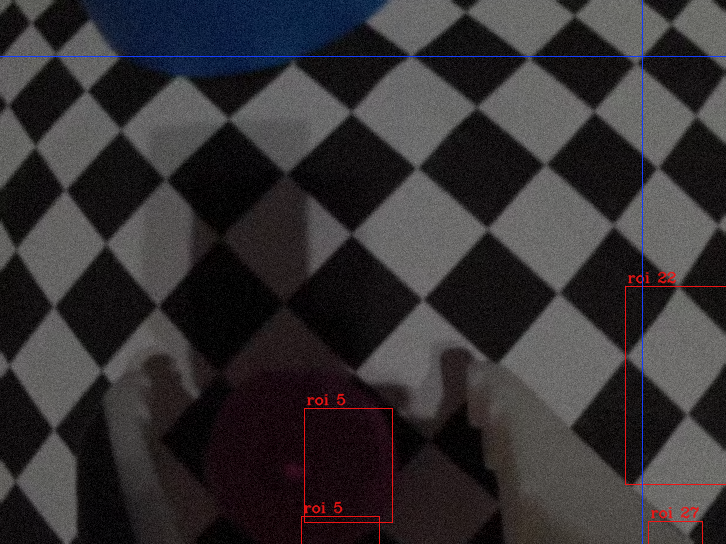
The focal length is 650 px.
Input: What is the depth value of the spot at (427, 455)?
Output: 12.2 centimetres
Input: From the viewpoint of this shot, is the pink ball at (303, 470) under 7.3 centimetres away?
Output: no
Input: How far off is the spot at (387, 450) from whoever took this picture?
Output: 10.2 centimetres
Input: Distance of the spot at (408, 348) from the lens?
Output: 12.7 centimetres
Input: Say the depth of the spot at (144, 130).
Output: 14.2 centimetres
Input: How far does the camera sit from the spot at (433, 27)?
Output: 14.4 centimetres
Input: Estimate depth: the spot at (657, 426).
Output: 12.1 centimetres
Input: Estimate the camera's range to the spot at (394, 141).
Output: 13.8 centimetres
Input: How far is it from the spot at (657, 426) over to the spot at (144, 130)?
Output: 13.4 centimetres
